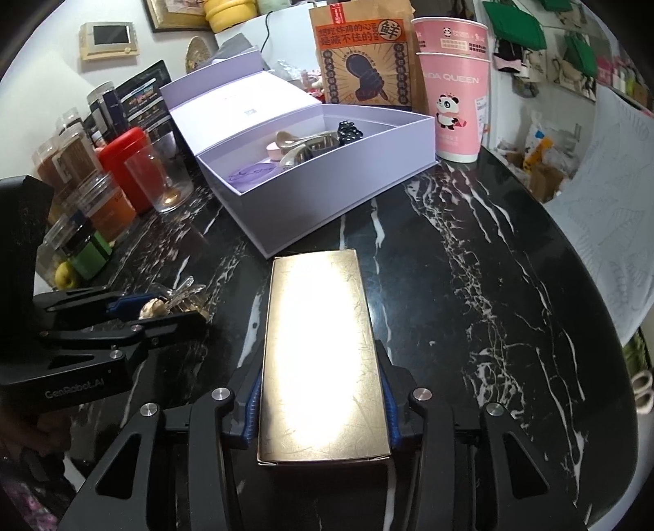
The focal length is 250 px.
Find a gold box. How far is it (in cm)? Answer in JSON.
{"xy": [323, 411], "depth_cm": 7.6}
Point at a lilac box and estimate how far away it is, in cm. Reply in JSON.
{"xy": [230, 108], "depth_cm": 33.7}
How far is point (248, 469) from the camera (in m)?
0.098
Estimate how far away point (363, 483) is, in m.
0.086
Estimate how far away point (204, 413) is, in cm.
6.5
